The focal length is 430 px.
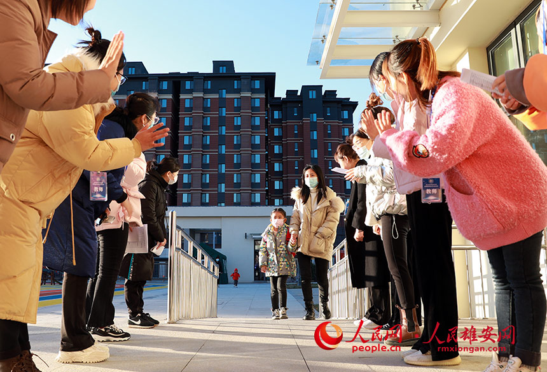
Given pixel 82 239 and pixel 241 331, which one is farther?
pixel 241 331

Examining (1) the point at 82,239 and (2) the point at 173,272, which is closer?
(1) the point at 82,239

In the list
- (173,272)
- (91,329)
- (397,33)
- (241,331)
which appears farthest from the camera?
(397,33)

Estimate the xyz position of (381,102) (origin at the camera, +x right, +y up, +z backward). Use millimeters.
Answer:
(977, 754, -3898)

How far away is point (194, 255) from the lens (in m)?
6.68

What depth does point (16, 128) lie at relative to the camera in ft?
4.26

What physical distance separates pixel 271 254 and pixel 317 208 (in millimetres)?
1173

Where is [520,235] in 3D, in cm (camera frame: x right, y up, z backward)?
(101, -20, -178)

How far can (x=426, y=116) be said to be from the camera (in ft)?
7.55

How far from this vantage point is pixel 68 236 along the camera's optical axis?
7.90ft

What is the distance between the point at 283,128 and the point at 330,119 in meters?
5.34

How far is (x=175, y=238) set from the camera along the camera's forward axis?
16.9 ft

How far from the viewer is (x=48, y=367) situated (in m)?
2.27

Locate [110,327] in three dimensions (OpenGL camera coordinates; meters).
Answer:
(-1.23, -1.07, -3.27)

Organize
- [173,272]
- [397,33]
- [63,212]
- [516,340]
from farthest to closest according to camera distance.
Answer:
1. [397,33]
2. [173,272]
3. [63,212]
4. [516,340]

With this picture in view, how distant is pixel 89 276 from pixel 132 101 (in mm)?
1442

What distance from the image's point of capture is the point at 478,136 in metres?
1.82

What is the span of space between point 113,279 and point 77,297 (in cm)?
75

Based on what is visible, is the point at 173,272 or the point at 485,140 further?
the point at 173,272

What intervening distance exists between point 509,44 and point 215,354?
15.5 ft

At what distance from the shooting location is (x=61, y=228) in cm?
241

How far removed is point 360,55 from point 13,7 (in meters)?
5.80

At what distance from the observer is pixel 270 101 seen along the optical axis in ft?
163
